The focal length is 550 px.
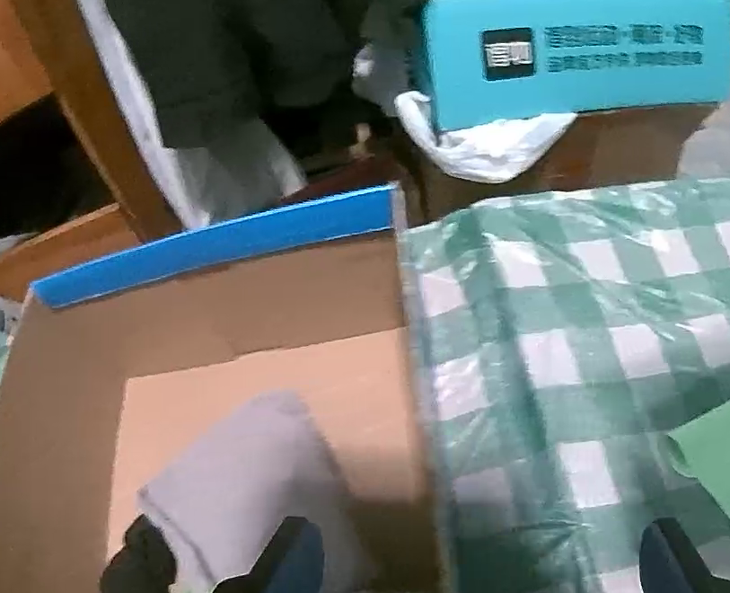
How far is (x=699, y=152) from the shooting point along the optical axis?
894 mm

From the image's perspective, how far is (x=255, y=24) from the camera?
0.515 m

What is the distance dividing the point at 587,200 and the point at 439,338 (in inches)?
5.62

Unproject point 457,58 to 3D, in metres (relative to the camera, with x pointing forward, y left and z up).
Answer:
(0.480, -0.076, 0.225)

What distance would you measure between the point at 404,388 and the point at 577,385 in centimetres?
9.8

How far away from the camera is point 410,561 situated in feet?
0.825

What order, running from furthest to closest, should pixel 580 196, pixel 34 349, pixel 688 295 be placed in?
pixel 580 196 → pixel 688 295 → pixel 34 349

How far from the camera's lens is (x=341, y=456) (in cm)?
29.5

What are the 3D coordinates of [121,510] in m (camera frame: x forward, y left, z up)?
(0.307, 0.160, -0.126)

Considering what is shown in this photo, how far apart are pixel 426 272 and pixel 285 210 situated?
0.407 feet

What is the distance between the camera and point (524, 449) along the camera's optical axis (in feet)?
0.866

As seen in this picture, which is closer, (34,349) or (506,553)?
(506,553)

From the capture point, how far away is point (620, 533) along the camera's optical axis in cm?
22.8

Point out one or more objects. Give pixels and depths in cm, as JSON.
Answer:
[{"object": "grey garment", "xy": [267, 475], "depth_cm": 24.4}]

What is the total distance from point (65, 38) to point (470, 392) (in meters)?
0.671

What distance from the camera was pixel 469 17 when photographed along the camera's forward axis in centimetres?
45.8

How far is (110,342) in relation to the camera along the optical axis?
1.094ft
